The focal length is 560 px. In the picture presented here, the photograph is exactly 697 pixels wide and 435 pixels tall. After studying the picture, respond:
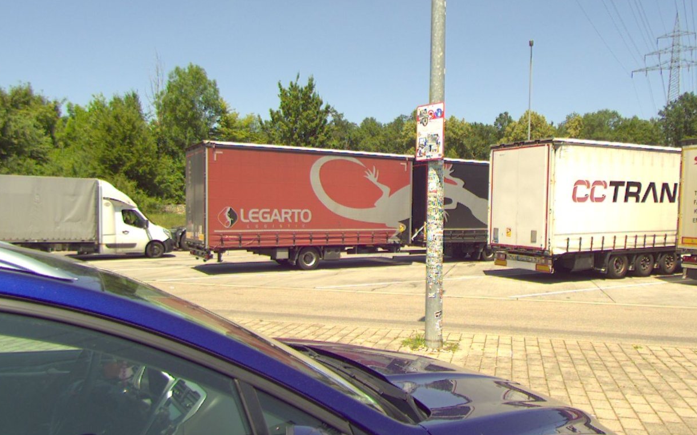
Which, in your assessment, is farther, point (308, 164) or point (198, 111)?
point (198, 111)

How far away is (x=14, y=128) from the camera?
124 feet

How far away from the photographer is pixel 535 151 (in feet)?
52.7

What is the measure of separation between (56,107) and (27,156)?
388 inches

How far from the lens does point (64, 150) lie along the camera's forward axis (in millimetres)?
39026

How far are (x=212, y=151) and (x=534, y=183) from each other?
31.7ft

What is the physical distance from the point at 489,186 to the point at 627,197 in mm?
4280

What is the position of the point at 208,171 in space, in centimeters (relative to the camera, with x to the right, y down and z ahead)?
(-429, -135, 1746)

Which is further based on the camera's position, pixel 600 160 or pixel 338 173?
pixel 338 173

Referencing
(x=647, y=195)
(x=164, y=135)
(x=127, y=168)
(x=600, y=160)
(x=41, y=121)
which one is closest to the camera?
(x=600, y=160)

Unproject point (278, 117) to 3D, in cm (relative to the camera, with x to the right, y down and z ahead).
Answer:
(-545, -743, 4409)

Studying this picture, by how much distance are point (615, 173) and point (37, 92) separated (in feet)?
147

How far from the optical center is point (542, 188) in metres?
15.5

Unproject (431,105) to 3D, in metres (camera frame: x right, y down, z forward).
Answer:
(0.96, -1.24, 6.52)

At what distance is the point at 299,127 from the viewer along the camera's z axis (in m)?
44.5

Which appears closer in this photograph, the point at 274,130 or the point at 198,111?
the point at 198,111

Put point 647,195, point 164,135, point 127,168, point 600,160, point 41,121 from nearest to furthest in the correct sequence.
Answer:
point 600,160 → point 647,195 → point 127,168 → point 164,135 → point 41,121

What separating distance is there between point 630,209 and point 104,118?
32123 millimetres

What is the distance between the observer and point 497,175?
17.4 m

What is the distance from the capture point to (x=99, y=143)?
3709cm

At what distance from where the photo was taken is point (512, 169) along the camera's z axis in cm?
1691

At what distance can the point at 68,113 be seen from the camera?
149ft

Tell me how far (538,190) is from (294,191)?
7.80m
